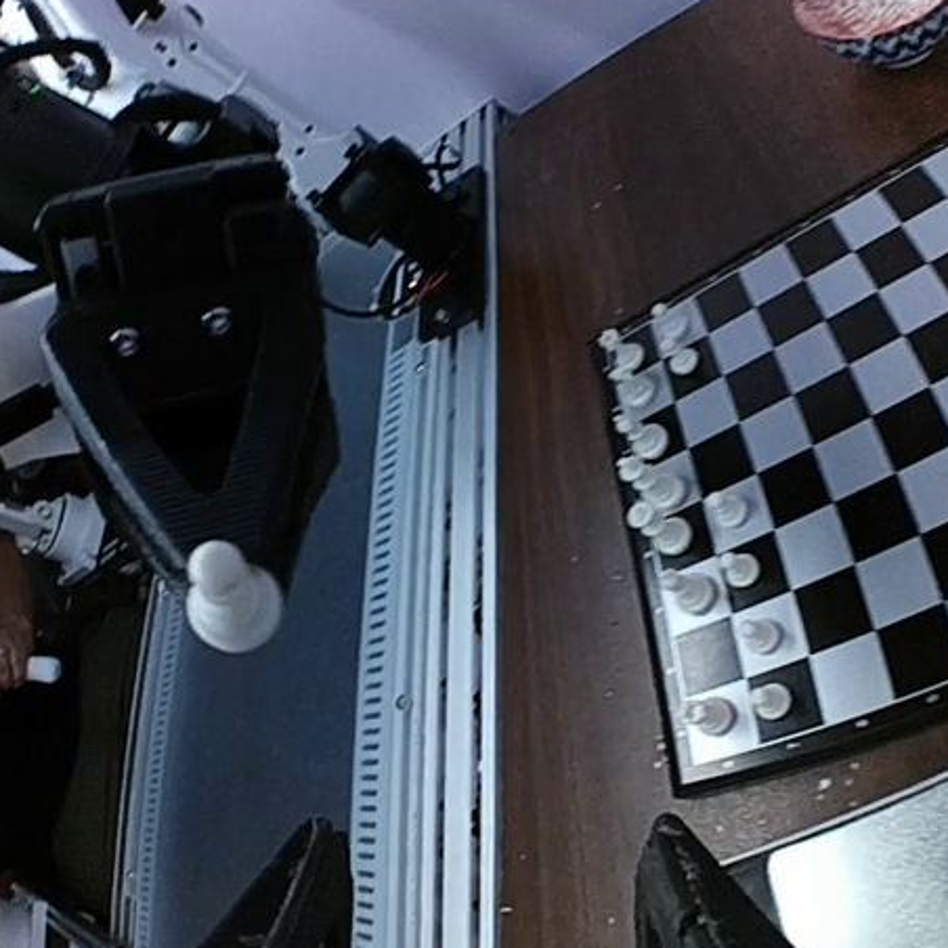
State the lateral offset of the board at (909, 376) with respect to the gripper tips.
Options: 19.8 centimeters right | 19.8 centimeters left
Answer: 19.8 centimeters right
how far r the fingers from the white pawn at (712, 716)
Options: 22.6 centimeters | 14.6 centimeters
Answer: 22.6 centimeters
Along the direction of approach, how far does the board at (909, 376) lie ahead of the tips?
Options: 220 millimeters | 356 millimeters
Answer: 220 millimeters
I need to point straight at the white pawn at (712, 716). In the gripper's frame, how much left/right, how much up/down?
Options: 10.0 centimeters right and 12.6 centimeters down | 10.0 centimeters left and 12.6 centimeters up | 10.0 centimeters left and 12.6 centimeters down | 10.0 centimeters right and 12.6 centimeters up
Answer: 10.0 centimeters right and 12.6 centimeters down
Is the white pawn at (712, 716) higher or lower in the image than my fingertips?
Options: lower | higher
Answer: higher
